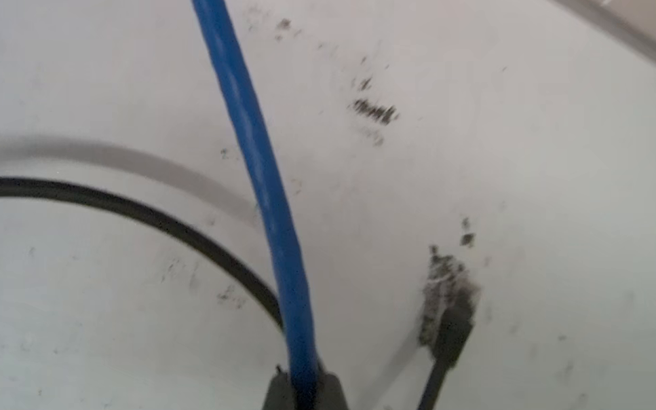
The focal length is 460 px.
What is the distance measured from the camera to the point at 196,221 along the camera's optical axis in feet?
0.61

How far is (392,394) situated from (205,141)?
0.13 m

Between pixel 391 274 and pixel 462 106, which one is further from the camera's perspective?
pixel 462 106

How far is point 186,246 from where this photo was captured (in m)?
0.18

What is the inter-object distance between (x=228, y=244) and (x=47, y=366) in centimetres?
7.2

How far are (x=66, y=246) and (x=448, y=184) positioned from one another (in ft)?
0.61

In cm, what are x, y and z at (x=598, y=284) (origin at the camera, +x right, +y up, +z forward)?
(16.3, -4.3, 29.6)

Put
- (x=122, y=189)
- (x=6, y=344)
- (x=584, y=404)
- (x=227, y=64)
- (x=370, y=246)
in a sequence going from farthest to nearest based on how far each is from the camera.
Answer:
(x=584, y=404) > (x=370, y=246) > (x=122, y=189) > (x=6, y=344) > (x=227, y=64)

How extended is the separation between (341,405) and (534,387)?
0.20 meters

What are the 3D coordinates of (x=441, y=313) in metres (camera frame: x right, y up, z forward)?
(0.055, -0.048, 0.237)

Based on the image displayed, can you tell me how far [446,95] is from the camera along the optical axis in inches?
10.48

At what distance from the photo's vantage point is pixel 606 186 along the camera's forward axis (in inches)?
12.53

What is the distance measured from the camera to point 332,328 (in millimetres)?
209

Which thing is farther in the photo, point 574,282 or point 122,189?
point 574,282

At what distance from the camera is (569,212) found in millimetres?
296

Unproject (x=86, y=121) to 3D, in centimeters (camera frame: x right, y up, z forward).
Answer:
(-9.5, 3.1, 17.2)

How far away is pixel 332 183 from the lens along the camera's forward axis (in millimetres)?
221

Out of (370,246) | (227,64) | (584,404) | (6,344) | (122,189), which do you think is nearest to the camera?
(227,64)

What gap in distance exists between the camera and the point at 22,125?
16.2 cm

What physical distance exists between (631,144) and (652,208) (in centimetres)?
4.4

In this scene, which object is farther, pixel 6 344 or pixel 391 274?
pixel 391 274

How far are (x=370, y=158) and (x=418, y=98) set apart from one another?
5.0cm

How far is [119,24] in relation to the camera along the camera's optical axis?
184 mm
